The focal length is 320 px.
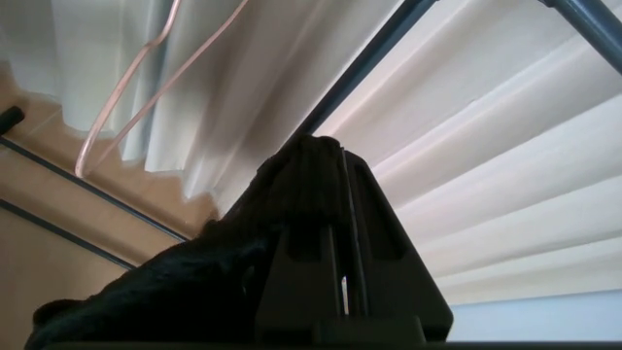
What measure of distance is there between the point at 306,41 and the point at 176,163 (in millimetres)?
754

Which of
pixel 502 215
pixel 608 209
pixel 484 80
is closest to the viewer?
pixel 484 80

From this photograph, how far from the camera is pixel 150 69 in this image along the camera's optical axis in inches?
31.01

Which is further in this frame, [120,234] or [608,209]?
[120,234]

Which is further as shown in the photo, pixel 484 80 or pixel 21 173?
pixel 21 173

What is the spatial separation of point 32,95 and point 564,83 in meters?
1.540

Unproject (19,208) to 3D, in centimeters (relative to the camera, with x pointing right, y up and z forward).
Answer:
(-89.0, -10.8, 97.2)

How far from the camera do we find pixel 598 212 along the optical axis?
682 millimetres

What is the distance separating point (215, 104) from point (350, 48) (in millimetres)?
422

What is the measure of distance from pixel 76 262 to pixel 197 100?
0.649m

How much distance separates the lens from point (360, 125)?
2.563 ft

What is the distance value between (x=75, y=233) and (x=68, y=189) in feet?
0.520

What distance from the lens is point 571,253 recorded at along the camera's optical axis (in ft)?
2.658

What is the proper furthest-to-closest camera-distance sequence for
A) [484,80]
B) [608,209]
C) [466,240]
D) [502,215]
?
1. [466,240]
2. [502,215]
3. [608,209]
4. [484,80]

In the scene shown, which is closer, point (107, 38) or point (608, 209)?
point (608, 209)

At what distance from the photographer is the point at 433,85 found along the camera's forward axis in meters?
0.606

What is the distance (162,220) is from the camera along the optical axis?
1.164 m

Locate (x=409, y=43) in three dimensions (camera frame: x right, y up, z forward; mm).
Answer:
(192, 247, 599)

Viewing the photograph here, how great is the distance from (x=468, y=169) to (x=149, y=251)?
3.365ft

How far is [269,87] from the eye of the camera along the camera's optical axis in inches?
31.07

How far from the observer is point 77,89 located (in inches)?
38.21

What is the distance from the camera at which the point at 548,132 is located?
0.565m

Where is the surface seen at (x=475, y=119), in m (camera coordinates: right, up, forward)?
(0.335, 0.109, 0.632)
